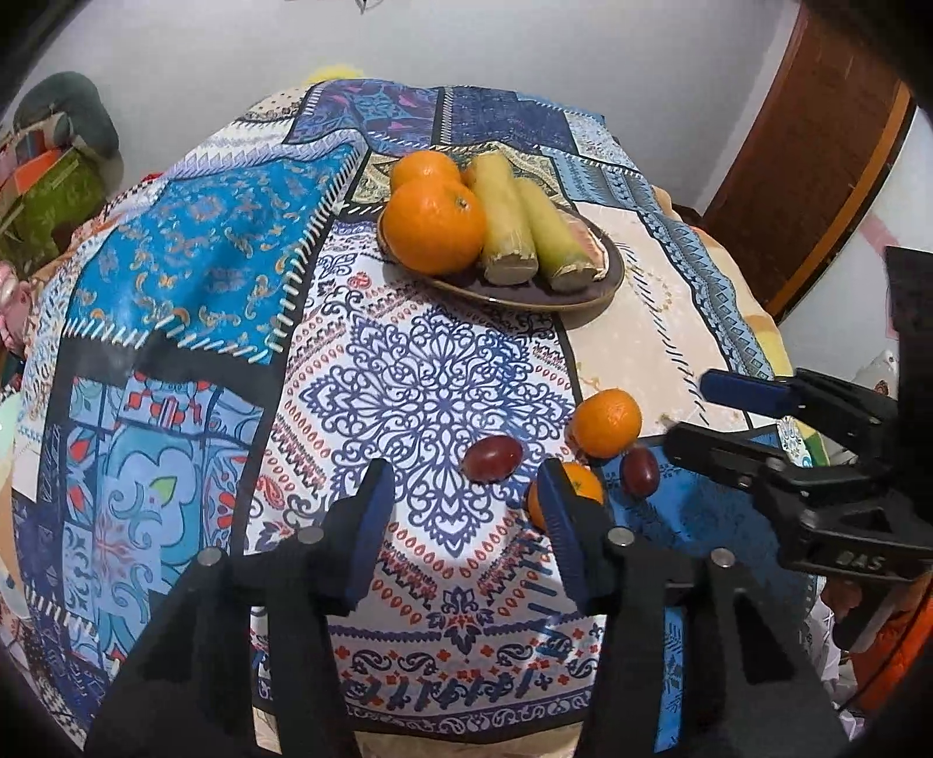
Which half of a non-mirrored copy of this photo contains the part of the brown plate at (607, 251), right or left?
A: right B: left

A

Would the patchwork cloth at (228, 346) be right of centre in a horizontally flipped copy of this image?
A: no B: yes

B

